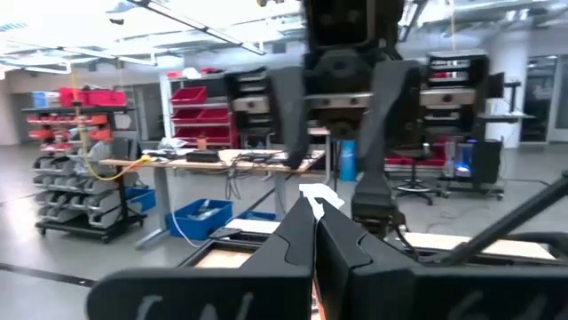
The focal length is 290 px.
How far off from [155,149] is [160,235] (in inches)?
31.51

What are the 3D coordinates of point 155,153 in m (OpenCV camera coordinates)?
(-1.099, -0.078, 2.410)

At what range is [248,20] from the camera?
4542mm

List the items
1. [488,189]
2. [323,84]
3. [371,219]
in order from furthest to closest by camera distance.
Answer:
[488,189] > [371,219] > [323,84]

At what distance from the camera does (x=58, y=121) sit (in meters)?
2.556

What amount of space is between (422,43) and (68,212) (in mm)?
5077

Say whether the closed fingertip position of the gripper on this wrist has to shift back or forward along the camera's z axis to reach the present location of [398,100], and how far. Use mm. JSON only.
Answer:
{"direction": "forward", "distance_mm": 60}

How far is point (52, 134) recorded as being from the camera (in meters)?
2.699

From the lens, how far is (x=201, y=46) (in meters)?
5.189

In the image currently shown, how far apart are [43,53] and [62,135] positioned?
3.398m

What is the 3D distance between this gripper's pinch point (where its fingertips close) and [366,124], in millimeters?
68

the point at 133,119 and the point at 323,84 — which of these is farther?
the point at 133,119

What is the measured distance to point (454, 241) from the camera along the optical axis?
0.667 metres

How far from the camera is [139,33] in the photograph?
479.4 cm

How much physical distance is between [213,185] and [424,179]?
2.803 metres

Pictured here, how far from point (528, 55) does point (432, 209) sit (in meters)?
3.512

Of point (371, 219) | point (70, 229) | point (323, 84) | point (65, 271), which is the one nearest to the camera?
point (323, 84)

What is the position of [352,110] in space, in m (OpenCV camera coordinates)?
(0.050, -0.039, 0.217)

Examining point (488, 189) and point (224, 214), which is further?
point (488, 189)

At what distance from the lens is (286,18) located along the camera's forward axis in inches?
190.72

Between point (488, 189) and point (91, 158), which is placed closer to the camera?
point (91, 158)

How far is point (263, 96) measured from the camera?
0.764 feet

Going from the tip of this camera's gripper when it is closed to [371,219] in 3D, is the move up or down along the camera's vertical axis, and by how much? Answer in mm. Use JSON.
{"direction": "down", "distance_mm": 91}

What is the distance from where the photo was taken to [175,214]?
271.7 cm

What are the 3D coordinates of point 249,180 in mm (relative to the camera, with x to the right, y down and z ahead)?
(-544, 272, 4291)

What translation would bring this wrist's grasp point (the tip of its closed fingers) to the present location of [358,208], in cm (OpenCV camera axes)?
(13.0, 7.0, 45.0)

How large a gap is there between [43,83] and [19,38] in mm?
704
